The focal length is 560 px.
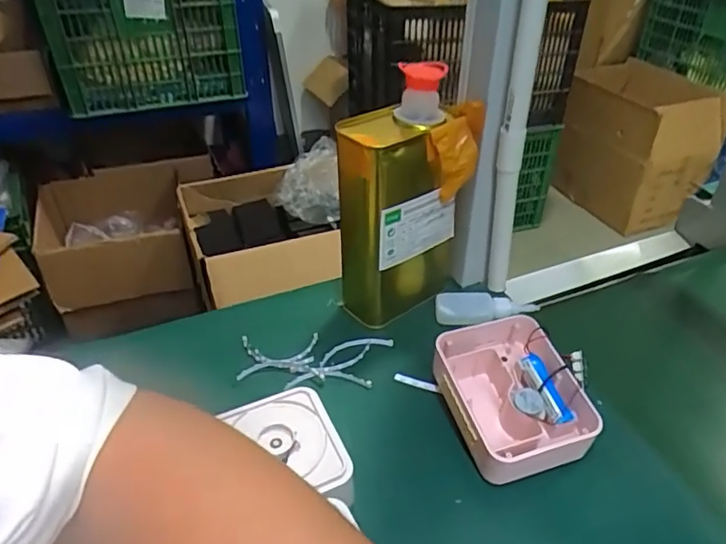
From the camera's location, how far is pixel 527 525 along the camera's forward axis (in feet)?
1.349

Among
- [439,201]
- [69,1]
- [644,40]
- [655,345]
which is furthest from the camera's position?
[644,40]

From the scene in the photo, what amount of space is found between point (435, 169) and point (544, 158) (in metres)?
1.508

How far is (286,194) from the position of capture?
1482 mm

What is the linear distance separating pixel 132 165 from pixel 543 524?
1640 millimetres

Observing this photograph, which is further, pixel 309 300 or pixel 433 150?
pixel 309 300

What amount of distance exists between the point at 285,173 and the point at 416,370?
3.740ft

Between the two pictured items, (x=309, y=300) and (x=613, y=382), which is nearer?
(x=309, y=300)

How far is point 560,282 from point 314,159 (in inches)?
38.92

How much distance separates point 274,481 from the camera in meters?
0.305

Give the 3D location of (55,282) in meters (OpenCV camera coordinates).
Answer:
(-0.776, 0.026, 1.492)

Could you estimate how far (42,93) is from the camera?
4.702ft

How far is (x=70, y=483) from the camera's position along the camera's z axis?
28.5cm

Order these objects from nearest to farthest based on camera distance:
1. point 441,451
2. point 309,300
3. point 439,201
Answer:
point 441,451, point 439,201, point 309,300

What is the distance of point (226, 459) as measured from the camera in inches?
12.41

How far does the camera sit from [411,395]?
0.507 metres

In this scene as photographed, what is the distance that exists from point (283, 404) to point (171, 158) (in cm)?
140.3

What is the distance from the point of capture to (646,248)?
0.798m

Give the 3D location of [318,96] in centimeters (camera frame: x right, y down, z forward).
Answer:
(-16.7, -66.7, 215.9)

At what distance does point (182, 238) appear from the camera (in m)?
1.429

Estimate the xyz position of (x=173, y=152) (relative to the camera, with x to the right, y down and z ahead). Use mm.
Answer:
(-544, -345, 1672)

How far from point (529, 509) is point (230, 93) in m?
1.356

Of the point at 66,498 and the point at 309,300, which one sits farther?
the point at 309,300
